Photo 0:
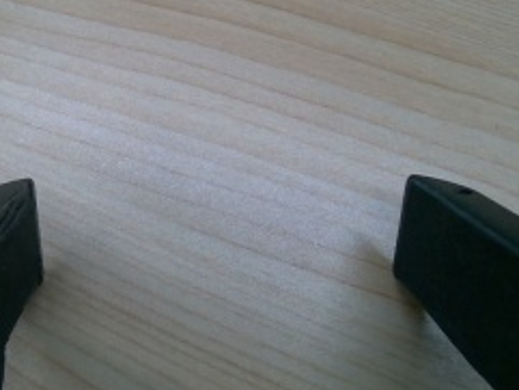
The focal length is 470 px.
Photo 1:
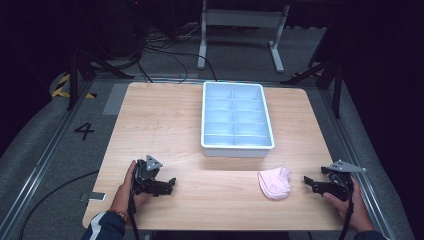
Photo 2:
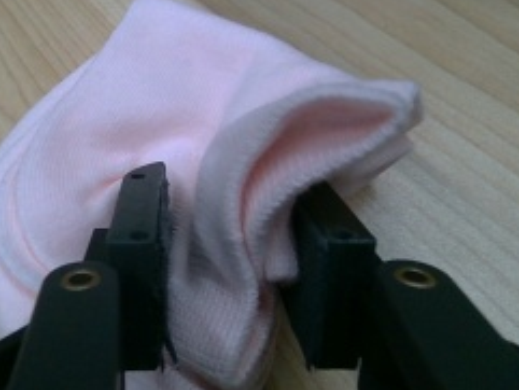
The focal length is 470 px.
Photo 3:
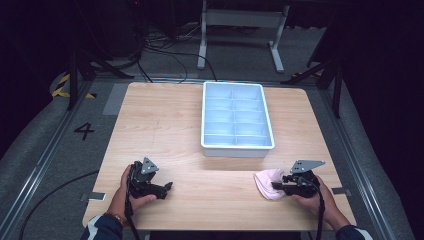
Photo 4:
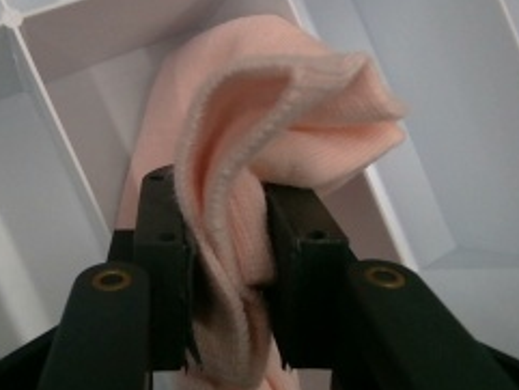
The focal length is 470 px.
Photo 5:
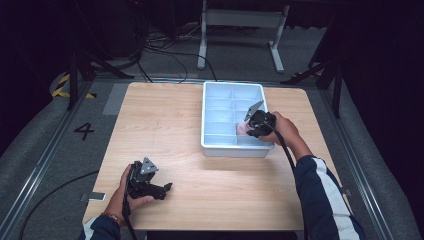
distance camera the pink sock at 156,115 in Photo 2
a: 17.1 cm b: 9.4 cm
b

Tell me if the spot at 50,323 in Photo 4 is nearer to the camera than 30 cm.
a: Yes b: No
a

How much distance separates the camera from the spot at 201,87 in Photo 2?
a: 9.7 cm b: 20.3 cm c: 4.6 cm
a

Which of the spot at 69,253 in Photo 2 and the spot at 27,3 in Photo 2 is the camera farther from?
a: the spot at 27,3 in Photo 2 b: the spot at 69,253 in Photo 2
a

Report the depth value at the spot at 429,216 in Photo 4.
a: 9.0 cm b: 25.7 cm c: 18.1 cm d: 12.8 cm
c

